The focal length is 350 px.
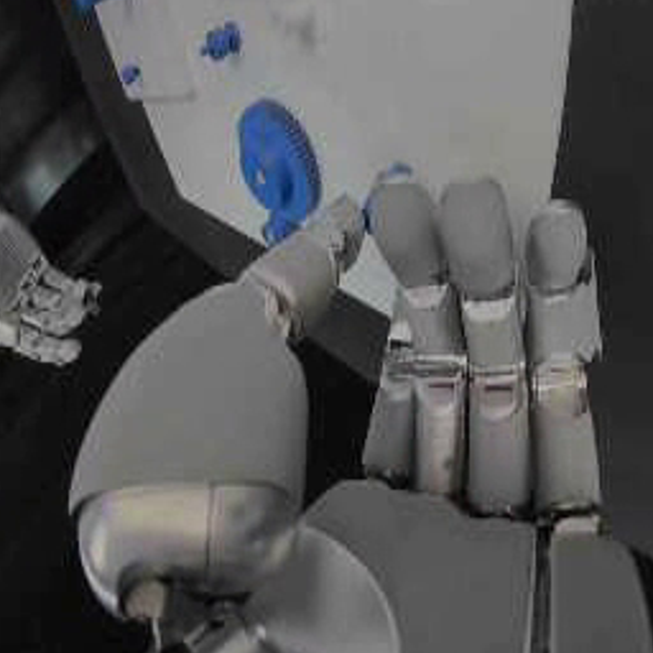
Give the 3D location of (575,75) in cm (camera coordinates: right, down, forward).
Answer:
(7.4, -5.9, 7.5)

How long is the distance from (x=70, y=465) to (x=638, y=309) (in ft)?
3.23

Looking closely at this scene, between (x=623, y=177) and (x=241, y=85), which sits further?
(x=241, y=85)

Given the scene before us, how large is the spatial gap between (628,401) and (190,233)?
20.38 inches

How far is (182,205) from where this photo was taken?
43.1cm

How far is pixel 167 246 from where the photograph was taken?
102.9cm

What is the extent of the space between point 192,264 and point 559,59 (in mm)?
969

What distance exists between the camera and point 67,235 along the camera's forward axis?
1095mm

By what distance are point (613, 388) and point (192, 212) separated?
444 mm

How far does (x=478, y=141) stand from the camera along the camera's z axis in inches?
4.30

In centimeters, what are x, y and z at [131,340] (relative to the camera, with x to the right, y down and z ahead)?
(-51.8, 3.7, 84.2)

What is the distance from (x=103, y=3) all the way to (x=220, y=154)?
0.17m

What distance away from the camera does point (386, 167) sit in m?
0.15

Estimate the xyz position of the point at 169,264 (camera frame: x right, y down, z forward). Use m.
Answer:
(-0.472, -0.143, 0.975)

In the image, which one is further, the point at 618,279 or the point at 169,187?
the point at 169,187

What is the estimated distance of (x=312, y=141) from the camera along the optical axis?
17.0cm

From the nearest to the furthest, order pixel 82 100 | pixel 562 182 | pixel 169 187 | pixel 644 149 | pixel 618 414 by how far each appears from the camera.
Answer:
1. pixel 644 149
2. pixel 562 182
3. pixel 618 414
4. pixel 169 187
5. pixel 82 100

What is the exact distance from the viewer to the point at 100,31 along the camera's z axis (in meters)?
0.31

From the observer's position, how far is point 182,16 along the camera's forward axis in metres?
0.18

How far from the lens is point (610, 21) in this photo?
0.192 ft

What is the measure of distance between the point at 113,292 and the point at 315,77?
1091 millimetres

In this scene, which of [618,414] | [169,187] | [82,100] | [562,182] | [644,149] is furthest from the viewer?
[82,100]
